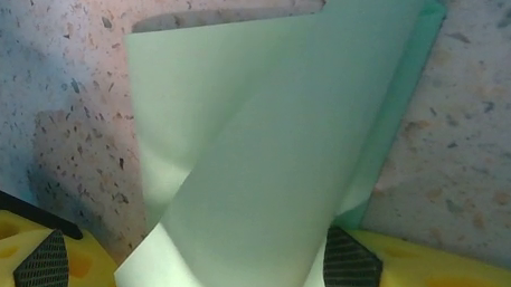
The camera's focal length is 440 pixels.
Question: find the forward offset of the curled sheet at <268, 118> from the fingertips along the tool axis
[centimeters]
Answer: 1.2 cm forward.

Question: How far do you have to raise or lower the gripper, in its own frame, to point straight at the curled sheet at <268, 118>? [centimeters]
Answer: Go 2.6 cm up.

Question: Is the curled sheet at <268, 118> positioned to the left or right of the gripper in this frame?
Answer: The curled sheet at <268, 118>? right.

